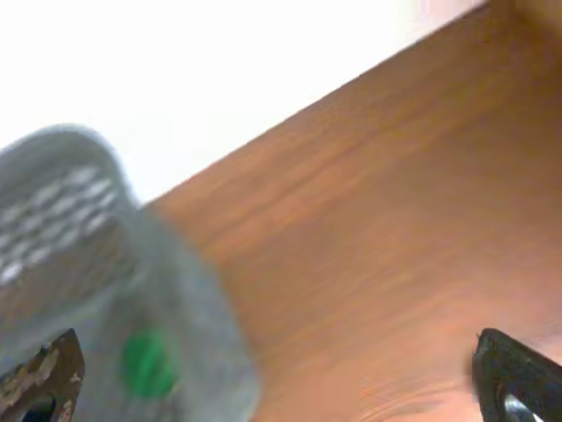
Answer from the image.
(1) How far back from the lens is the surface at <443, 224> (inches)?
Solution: Depth: 18.8 in.
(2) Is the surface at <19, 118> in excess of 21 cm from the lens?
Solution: Yes.
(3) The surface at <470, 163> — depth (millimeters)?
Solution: I'd estimate 494 mm.
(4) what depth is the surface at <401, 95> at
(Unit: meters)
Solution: It's about 0.546 m away.
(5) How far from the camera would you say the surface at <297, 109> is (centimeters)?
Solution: The camera is 57.3 cm from the surface at <297, 109>.
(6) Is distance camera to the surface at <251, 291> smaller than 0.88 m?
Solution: Yes.
